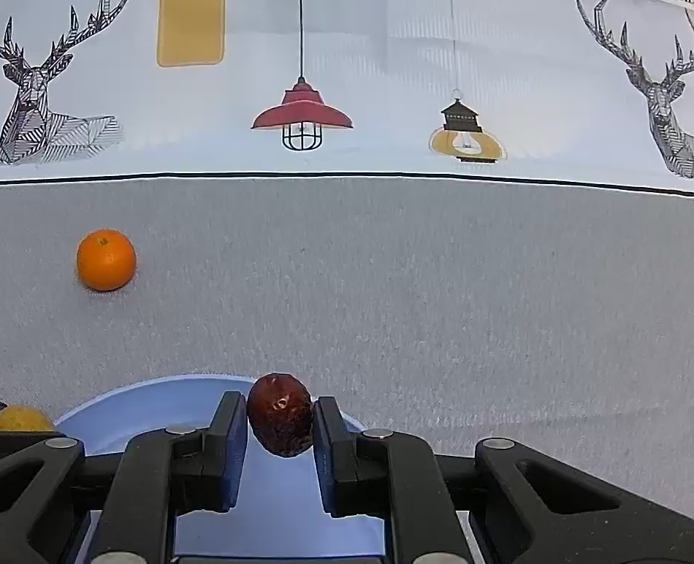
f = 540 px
Which lies at a shorter distance from the camera: the point at (283,508) or the point at (496,87)? -> Of the point at (283,508) and the point at (496,87), nearest the camera position is the point at (283,508).
Which lies at a shorter distance from the camera: the point at (662,441) or the point at (556,41)? -> Of the point at (662,441) and the point at (556,41), nearest the camera position is the point at (662,441).
Which lies at a shorter distance from the camera: the point at (582,74) or the point at (278,479)? -> Of the point at (582,74) and the point at (278,479), nearest the camera position is the point at (278,479).
Tell me the distance from the viewpoint to the point at (101,551). -> The camera is separated from the point at (101,551) by 57mm.
Not the pixel distance, the real one: how far is the point at (496,87) from the point at (662,441)? -> As the crow flies, the point at (496,87) to the point at (662,441) is 334mm.
Kindly provide the distance between the point at (283,508) and the point at (278,479). -> The real-world distance between the point at (283,508) and the point at (278,479) is approximately 14mm.
